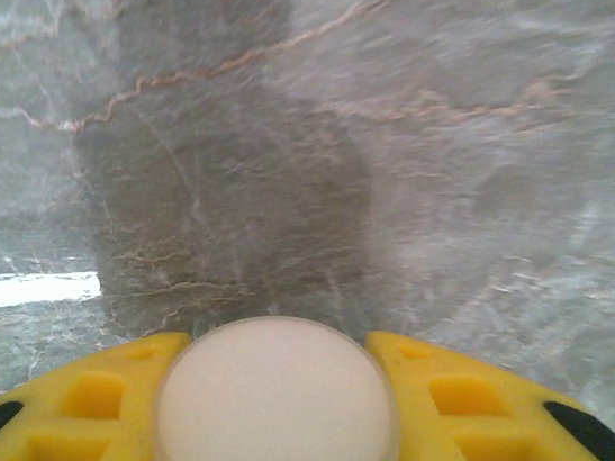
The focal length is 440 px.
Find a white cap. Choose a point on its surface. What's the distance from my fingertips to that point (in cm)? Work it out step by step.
Where the fingertips would meet: pixel (280, 352), depth: about 9.3 cm
White cap: pixel (268, 388), depth: about 6.6 cm
Forward = object depth - fingertip depth = 6.6 - 9.3 = -2.7 cm
Right of the fingertips: about -0.2 cm
Down from the fingertips: about -0.5 cm
Straight-line distance = sqrt(forward^2 + right^2 + down^2) = sqrt((-2.7)^2 + (-0.2)^2 + (-0.5)^2) = 2.8 cm
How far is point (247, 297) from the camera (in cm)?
9.8
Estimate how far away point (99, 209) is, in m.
0.09
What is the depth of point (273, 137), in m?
0.08
